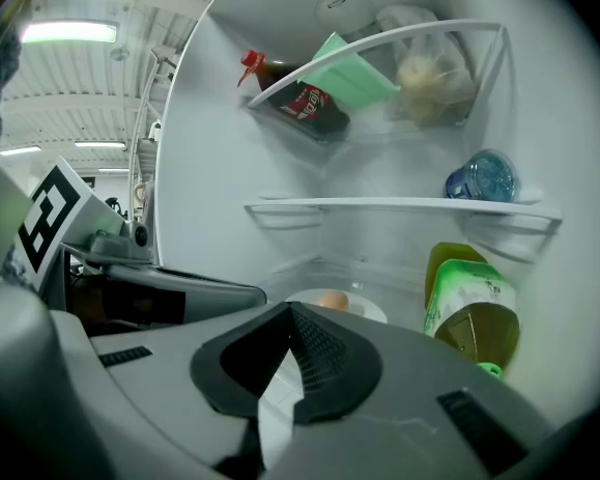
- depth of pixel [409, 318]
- 24.2 centimetres
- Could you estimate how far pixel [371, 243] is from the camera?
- 41.3 centimetres
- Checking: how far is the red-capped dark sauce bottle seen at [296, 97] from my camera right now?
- 22.9 centimetres
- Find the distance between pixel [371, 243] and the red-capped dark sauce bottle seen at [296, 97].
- 38.5 centimetres
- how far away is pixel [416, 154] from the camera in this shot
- 30.4 centimetres
